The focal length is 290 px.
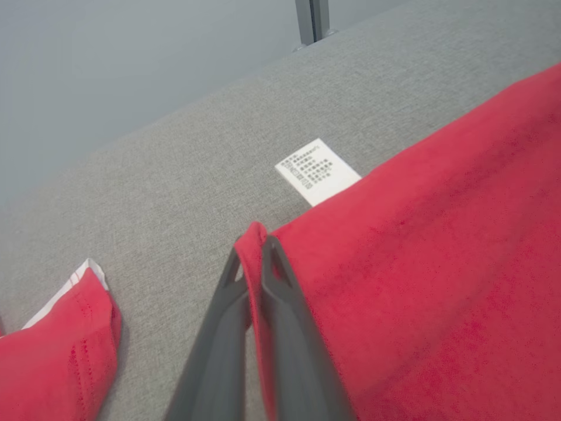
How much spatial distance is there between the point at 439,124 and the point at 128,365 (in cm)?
22.3

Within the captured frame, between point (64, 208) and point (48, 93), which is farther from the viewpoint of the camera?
point (48, 93)

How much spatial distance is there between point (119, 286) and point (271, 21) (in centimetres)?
56.9

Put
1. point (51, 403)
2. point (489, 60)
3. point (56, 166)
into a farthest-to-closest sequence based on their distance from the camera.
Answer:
point (56, 166)
point (489, 60)
point (51, 403)

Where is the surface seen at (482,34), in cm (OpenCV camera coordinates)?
(16.9, -14.8, 24.0)

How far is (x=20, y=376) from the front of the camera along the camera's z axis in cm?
12.0

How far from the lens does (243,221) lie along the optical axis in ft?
0.57

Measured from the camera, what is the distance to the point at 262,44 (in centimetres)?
57.1

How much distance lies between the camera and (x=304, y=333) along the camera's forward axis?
64 mm

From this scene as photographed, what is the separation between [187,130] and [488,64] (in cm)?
24.7

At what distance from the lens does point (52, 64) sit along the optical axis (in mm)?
444

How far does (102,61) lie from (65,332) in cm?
50.8

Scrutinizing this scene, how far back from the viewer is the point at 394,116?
199 mm

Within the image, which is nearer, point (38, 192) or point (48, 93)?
point (38, 192)

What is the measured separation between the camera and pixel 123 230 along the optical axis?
19.7 cm

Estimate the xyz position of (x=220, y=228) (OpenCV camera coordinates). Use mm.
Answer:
(-37, 11, 174)

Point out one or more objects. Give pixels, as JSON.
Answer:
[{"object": "red cloth", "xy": [254, 256]}]

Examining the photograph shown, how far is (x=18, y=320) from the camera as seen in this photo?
0.17 m
